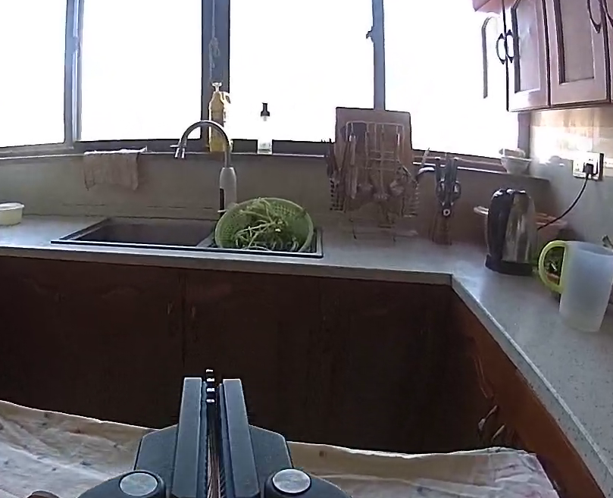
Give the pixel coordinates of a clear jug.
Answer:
[590,285]

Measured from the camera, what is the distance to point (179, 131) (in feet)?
6.086

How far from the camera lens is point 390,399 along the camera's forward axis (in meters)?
1.262

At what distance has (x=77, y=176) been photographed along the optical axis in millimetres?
1691

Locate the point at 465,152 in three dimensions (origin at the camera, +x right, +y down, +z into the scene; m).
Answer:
(0.665, -0.390, 1.819)

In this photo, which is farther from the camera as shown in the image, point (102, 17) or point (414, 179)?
point (102, 17)

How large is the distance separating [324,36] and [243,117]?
1.575ft

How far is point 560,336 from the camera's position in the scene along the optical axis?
2.605 ft

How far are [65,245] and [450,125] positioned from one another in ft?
4.930

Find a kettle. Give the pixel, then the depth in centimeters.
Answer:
[511,232], 120.7 centimeters

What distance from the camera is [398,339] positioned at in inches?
48.12

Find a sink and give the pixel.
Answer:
(136, 232)

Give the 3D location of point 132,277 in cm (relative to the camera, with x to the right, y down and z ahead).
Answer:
(-46.8, 7.7, 120.3)

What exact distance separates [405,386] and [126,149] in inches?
55.26

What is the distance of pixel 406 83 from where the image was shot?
1793mm

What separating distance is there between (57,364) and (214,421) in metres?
1.417

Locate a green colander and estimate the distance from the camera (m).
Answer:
(264,224), 1.439 m

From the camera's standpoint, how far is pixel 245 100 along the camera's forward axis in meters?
1.805

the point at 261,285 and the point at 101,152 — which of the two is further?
the point at 101,152

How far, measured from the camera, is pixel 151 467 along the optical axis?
82 millimetres

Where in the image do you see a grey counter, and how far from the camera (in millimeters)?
(575, 357), 701 millimeters

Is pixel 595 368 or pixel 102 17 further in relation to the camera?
pixel 102 17
